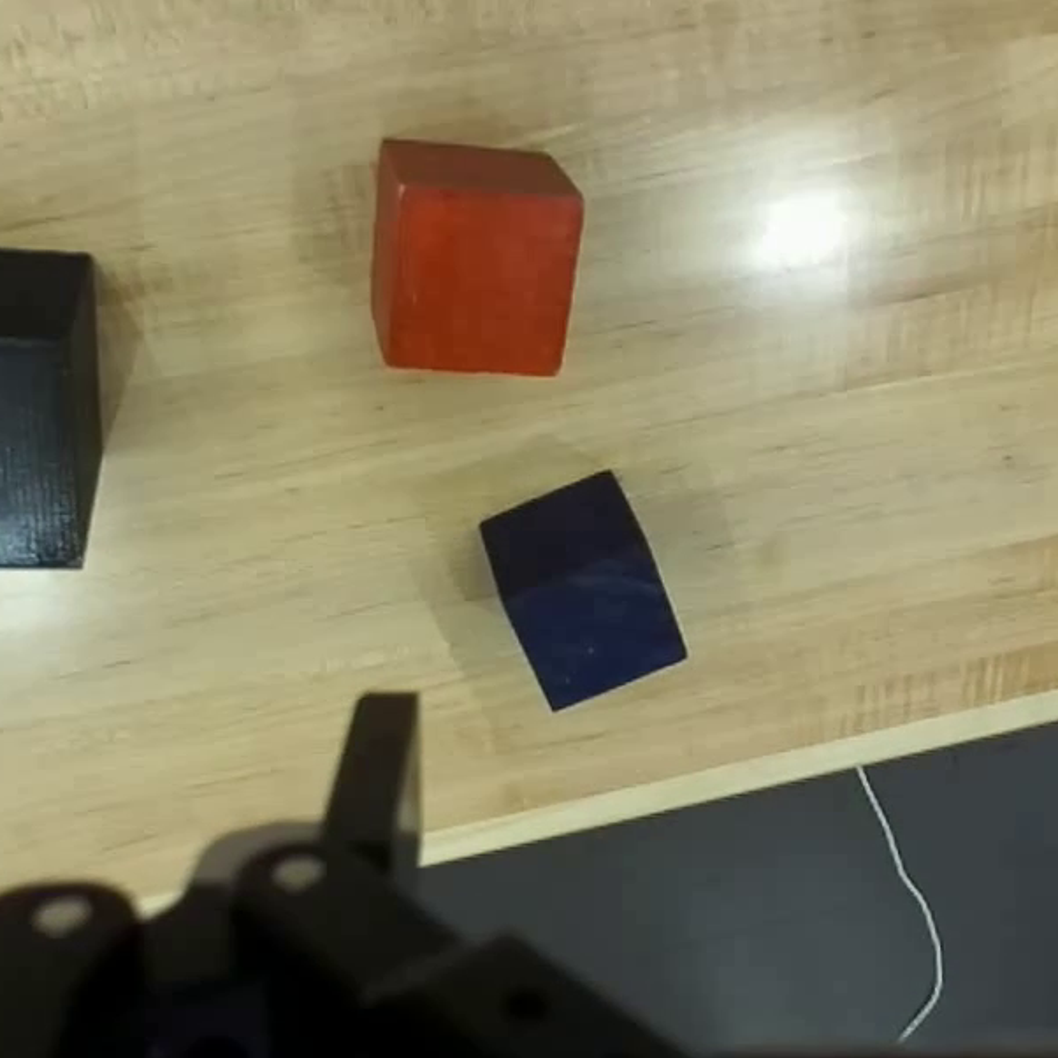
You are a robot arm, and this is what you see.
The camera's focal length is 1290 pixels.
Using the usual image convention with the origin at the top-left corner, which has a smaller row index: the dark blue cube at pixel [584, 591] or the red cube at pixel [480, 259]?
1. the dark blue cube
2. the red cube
2
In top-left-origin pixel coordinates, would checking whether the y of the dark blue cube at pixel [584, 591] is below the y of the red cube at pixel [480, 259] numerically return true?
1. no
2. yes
1
